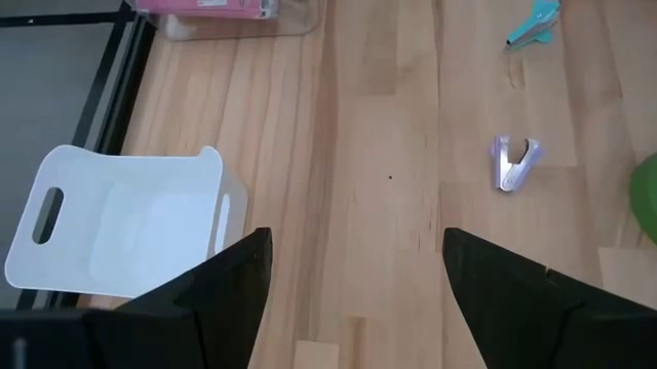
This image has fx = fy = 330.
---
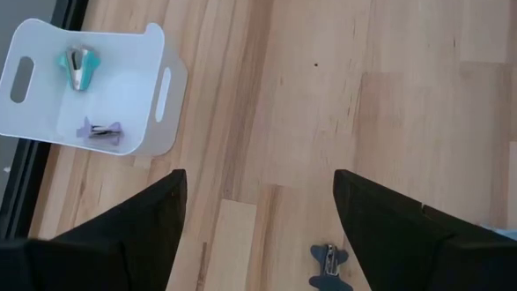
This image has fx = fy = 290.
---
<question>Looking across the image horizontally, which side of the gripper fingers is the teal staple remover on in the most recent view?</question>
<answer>left</answer>
